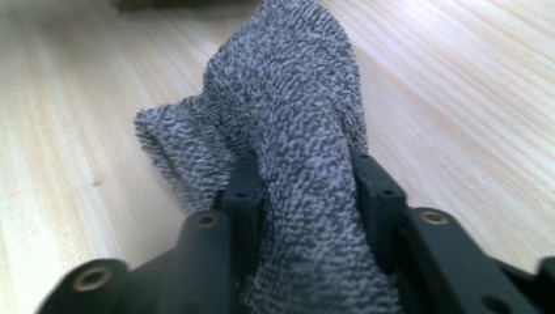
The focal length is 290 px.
In this picture, how far from the camera is pixel (428, 271)? Answer in a sentence. Answer: Pixel (428, 271) appears at a camera distance of 56 mm.
In this picture, how far from the camera is pixel (33, 178)? Answer in a sentence. Answer: Pixel (33, 178) appears at a camera distance of 132 mm.
In this picture, how far from the camera is pixel (242, 212)? Answer in a sentence. Answer: Pixel (242, 212) appears at a camera distance of 71 mm.
In this picture, how far from the camera is pixel (329, 190)? Answer in a sentence. Answer: Pixel (329, 190) appears at a camera distance of 75 mm.
